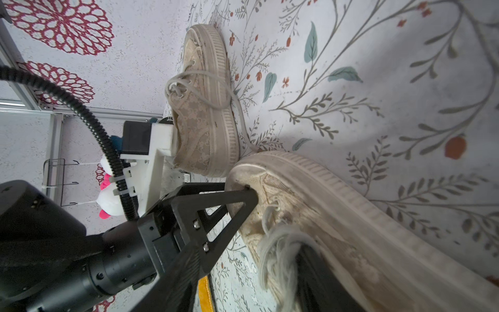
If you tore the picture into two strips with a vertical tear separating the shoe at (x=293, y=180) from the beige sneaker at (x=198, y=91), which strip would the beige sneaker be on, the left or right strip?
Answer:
Left
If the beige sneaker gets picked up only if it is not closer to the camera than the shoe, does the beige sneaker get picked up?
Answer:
Yes
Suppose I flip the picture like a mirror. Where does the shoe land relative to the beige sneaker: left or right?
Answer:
Left
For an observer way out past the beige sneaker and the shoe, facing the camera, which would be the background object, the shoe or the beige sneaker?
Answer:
The shoe
